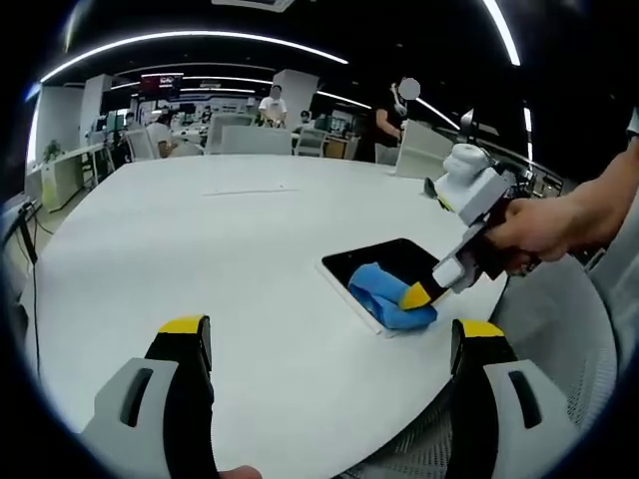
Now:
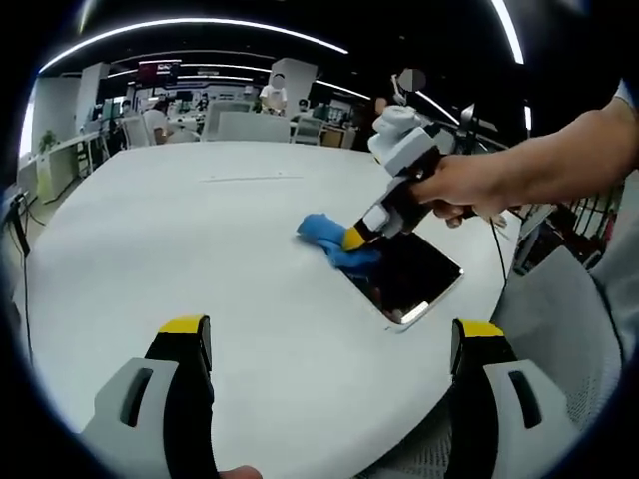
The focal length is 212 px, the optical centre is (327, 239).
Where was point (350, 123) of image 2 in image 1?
[353, 133]
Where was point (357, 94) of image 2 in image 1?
[360, 104]
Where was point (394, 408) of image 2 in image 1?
[391, 412]
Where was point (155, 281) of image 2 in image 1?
[162, 292]
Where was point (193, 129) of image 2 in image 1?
[196, 142]
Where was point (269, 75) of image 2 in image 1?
[270, 87]
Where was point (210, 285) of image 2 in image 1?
[215, 296]
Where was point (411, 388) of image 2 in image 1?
[408, 393]
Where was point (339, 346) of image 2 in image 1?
[338, 353]
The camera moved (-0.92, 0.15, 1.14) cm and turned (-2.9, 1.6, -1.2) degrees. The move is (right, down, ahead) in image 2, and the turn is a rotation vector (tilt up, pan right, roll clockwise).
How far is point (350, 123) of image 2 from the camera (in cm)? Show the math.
Same point in image 1: (353, 133)
Lens distortion: too large to triangulate
Estimated depth ≈ 448.2 cm
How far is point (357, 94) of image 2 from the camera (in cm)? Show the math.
Same point in image 1: (360, 104)
Lens distortion: too large to triangulate
Estimated depth ≈ 437.5 cm
